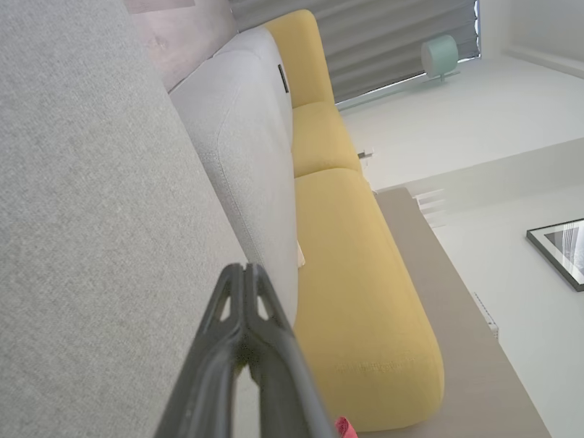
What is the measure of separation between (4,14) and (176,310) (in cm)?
20.0

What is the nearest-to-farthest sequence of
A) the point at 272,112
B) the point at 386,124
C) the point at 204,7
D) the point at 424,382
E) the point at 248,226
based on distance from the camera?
the point at 248,226 < the point at 424,382 < the point at 272,112 < the point at 204,7 < the point at 386,124

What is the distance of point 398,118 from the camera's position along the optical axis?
295.4cm

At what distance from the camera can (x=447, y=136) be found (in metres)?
2.434

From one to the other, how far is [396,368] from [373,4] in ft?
11.143

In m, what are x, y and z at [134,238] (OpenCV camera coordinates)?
(-0.102, 0.012, 0.218)

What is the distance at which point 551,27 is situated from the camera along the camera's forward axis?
2987 millimetres

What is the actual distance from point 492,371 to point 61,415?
1.198 m

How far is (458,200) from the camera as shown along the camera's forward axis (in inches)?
84.74

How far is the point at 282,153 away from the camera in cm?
122.3

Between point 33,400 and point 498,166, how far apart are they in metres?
2.295

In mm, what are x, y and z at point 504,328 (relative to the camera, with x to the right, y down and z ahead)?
(839, 438, 1487)

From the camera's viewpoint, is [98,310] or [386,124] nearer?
[98,310]

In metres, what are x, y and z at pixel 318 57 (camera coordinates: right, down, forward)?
(0.183, -1.195, 2.750)

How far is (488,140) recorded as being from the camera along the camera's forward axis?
7.351 feet

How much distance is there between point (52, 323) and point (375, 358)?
830 mm

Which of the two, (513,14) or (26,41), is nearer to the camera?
(26,41)

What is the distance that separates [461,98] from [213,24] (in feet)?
6.252

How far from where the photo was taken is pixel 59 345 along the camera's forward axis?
0.144 m

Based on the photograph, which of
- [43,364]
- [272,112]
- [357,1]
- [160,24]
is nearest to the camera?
[43,364]

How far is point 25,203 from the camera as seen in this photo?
14.6 centimetres

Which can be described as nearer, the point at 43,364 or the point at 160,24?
the point at 43,364

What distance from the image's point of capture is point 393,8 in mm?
3385
